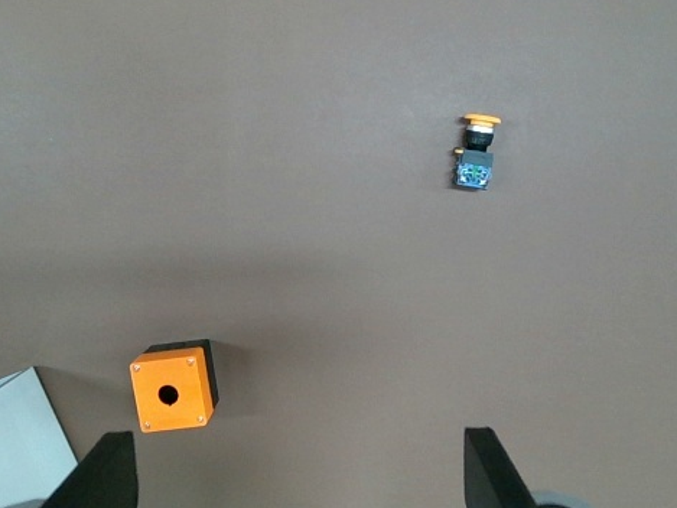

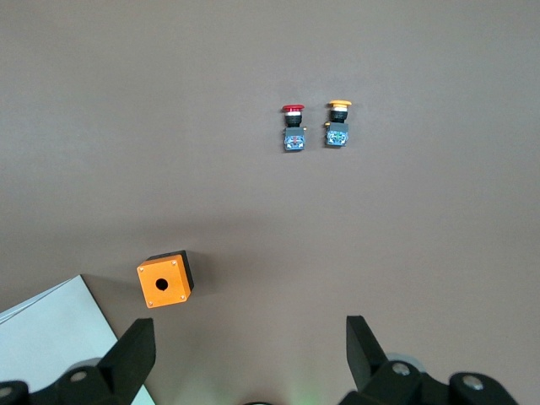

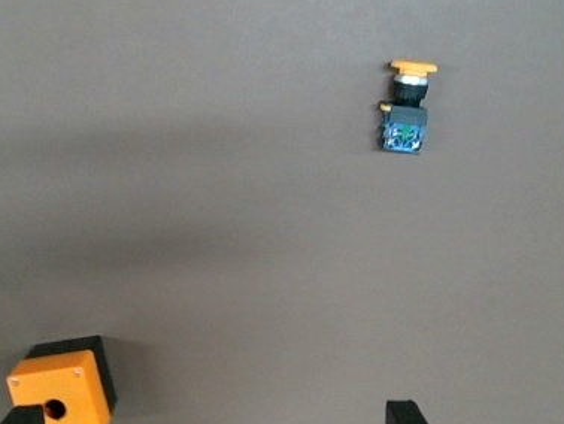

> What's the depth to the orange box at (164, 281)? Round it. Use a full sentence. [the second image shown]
The depth of the orange box at (164, 281) is 0.58 meters.
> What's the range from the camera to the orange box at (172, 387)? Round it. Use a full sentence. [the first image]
By my estimate, the orange box at (172, 387) is 0.61 meters from the camera.
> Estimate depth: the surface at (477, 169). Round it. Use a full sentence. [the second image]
By my estimate, the surface at (477, 169) is 0.61 meters from the camera.
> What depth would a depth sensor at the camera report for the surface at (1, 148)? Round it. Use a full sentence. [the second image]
The estimated depth of the surface at (1, 148) from the camera is 0.59 meters.
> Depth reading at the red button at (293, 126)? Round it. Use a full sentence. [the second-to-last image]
The red button at (293, 126) appears at a camera distance of 0.57 meters.
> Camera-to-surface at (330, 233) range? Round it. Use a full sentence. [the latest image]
The depth at the surface at (330, 233) is 0.55 meters.
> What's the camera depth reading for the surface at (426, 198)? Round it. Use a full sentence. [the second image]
The camera is separated from the surface at (426, 198) by 0.61 meters.
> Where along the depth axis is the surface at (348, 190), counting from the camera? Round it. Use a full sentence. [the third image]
The depth at the surface at (348, 190) is 0.54 meters.
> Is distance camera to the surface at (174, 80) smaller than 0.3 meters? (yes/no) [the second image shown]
No.
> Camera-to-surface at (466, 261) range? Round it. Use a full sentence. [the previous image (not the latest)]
The depth of the surface at (466, 261) is 0.63 meters.
